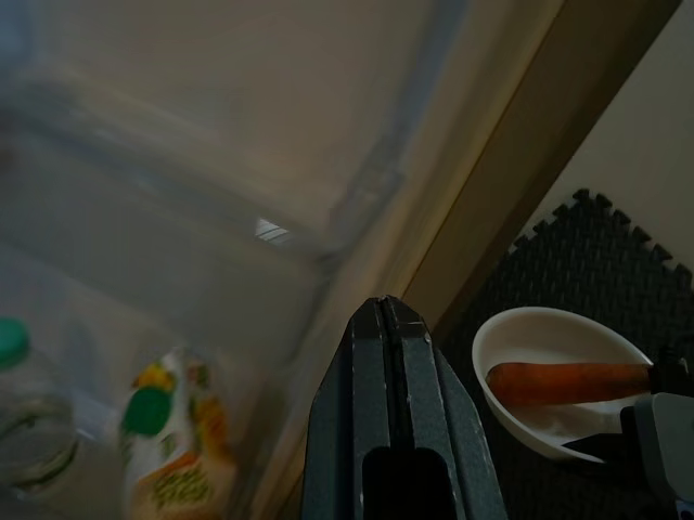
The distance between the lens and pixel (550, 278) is 64 cm.
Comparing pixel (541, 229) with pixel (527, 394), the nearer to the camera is pixel (527, 394).
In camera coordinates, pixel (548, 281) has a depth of 64 cm.
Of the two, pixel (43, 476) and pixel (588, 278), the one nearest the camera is pixel (43, 476).
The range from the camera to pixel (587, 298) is 63 cm.
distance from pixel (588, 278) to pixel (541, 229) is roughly 10 cm
